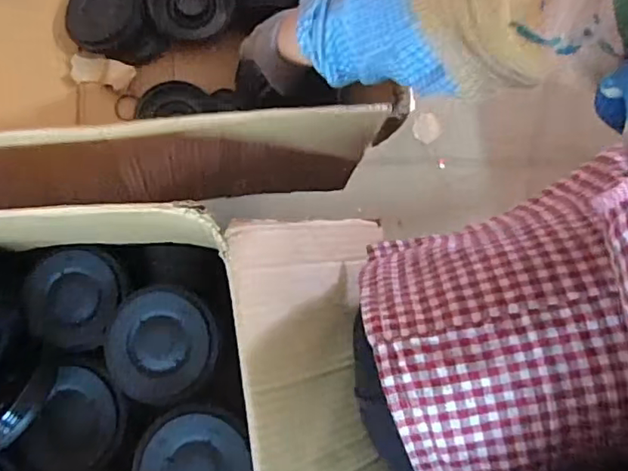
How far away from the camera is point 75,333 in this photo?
2.042 ft

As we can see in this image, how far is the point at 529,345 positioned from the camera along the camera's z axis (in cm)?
34.9

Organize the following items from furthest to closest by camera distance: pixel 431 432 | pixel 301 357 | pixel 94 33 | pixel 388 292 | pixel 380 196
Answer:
pixel 380 196 → pixel 94 33 → pixel 301 357 → pixel 388 292 → pixel 431 432

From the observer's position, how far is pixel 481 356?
1.152 ft

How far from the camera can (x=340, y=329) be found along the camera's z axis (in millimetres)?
528

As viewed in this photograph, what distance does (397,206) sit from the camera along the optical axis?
1222 mm

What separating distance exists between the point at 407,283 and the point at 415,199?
83.7cm

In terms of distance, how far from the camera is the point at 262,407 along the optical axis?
17.10 inches

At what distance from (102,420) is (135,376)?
0.06 m

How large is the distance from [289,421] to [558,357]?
0.678 feet

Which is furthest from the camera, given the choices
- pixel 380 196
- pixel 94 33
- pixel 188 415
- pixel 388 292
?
pixel 380 196

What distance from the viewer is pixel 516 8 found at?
301mm

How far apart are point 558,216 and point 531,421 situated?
0.14m

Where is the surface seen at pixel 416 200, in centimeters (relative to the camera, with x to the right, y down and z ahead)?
(20.8, -7.7, 122.2)

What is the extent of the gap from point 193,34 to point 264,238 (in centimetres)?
44.2

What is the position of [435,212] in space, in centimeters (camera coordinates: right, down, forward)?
(24.9, -5.3, 123.0)

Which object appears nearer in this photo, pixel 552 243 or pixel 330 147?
pixel 552 243

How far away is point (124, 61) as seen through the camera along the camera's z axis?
2.540ft

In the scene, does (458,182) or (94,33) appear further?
(458,182)

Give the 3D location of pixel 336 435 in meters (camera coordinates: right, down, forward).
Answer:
(0.016, 0.167, 0.498)

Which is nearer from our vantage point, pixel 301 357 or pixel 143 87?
pixel 301 357

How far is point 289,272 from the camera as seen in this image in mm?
487

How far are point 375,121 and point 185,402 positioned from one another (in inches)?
13.51
